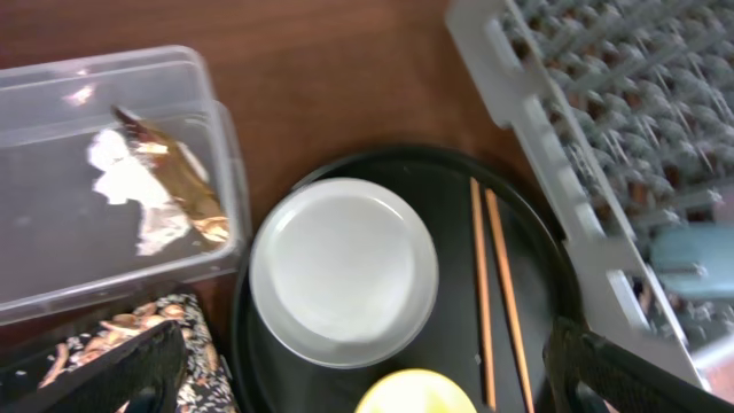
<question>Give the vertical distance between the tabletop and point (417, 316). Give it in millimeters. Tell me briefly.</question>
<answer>It's 17 millimeters up.</answer>
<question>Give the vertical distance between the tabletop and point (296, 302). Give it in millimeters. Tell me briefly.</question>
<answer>It's 0 millimeters up.</answer>
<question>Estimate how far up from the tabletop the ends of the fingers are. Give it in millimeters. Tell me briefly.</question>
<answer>The tips are 304 millimeters up.</answer>
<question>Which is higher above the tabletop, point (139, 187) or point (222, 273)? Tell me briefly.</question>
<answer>Point (139, 187) is higher.</answer>
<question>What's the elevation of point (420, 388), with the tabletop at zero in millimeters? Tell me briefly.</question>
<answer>It's 30 millimeters up.</answer>
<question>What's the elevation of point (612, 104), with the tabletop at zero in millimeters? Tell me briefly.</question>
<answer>Its height is 16 millimeters.</answer>
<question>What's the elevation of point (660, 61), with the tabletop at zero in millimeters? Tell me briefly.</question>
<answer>It's 20 millimeters up.</answer>
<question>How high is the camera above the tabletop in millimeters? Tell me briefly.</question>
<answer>It's 404 millimeters up.</answer>
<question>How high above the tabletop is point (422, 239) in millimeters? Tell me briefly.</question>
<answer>It's 19 millimeters up.</answer>
